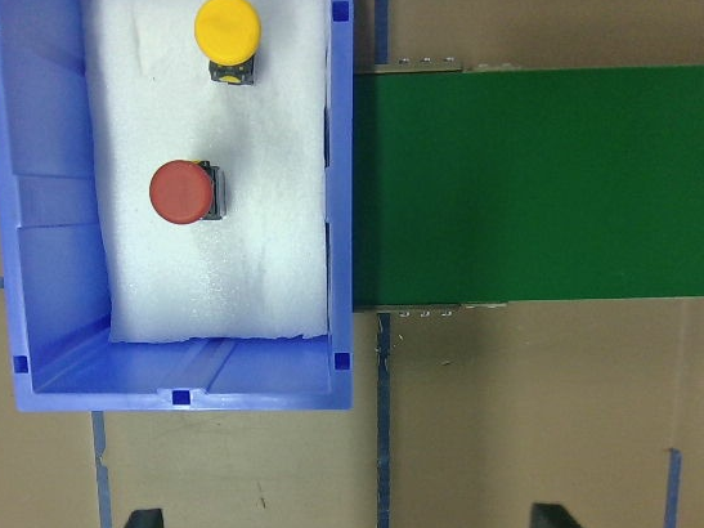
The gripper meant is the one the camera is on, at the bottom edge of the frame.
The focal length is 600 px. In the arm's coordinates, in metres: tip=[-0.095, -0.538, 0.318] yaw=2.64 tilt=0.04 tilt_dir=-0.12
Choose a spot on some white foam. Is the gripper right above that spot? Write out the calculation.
White foam: pixel (242, 274)
Going straight down, the gripper lands at: (330, 364)
Offset right in the image ≈ -0.063 m
Offset up in the image ≈ 0.046 m
Image right, in the arm's axes = (cos(yaw), sin(yaw)) = (cos(2.64), sin(2.64)) = (-0.877, 0.481)
Image up, in the arm's axes = (-sin(yaw), cos(yaw)) = (-0.481, -0.877)
Move = offset right × image right + offset up × image up = -0.063 × (-0.877, 0.481) + 0.046 × (-0.481, -0.877) = (0.033, -0.071) m
New position = tip + move = (-0.095, -0.538) + (0.033, -0.071) = (-0.062, -0.609) m
Distance to move = √(0.033² + (-0.071)²) = 0.078 m
Lined up (within 0.02 m)? 0.078 ≥ 0.02, so no
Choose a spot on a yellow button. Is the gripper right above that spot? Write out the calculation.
Yellow button: pixel (228, 23)
Going straight down, the gripper lands at: (330, 364)
Offset right in the image ≈ -0.055 m
Offset up in the image ≈ 0.197 m
Image right, in the arm's axes = (cos(yaw), sin(yaw)) = (cos(2.64), sin(2.64)) = (-0.877, 0.481)
Image up, in the arm's axes = (-sin(yaw), cos(yaw)) = (-0.481, -0.877)
Move = offset right × image right + offset up × image up = -0.055 × (-0.877, 0.481) + 0.197 × (-0.481, -0.877) = (-0.047, -0.199) m
New position = tip + move = (-0.095, -0.538) + (-0.047, -0.199) = (-0.142, -0.737) m
Distance to move = √((-0.047)² + (-0.199)²) = 0.204 m
Lined up (within 0.02 m)? 0.204 ≥ 0.02, so no
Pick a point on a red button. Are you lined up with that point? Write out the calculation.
Red button: pixel (182, 184)
Going straight down, the gripper lands at: (330, 364)
Offset right in the image ≈ -0.086 m
Offset up in the image ≈ 0.107 m
Image right, in the arm's axes = (cos(yaw), sin(yaw)) = (cos(2.64), sin(2.64)) = (-0.877, 0.481)
Image up, in the arm's axes = (-sin(yaw), cos(yaw)) = (-0.481, -0.877)
Move = offset right × image right + offset up × image up = -0.086 × (-0.877, 0.481) + 0.107 × (-0.481, -0.877) = (0.024, -0.135) m
New position = tip + move = (-0.095, -0.538) + (0.024, -0.135) = (-0.071, -0.673) m
Distance to move = √(0.024² + (-0.135)²) = 0.137 m
Lined up (within 0.02 m)? 0.137 ≥ 0.02, so no
